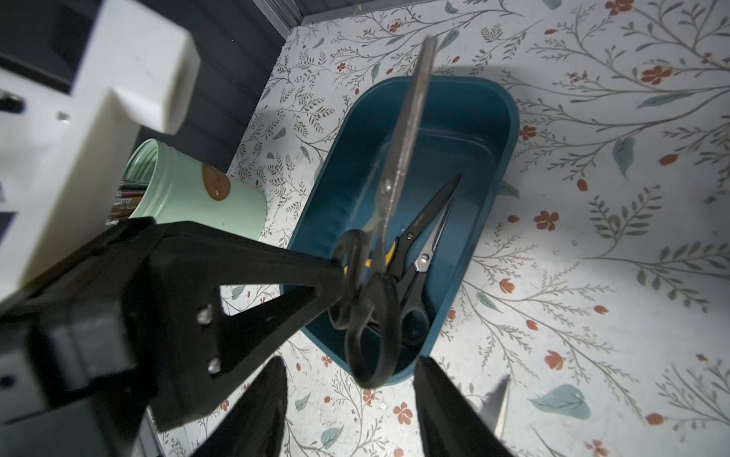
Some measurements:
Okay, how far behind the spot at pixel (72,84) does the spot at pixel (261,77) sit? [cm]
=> 48
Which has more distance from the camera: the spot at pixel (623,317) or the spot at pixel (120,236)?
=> spot at pixel (623,317)
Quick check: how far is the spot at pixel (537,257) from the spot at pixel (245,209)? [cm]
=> 35
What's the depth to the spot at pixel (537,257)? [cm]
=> 21
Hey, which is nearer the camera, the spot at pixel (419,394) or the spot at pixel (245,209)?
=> spot at pixel (419,394)
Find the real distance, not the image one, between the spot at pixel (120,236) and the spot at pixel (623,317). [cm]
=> 29
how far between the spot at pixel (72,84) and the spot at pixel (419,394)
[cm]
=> 14
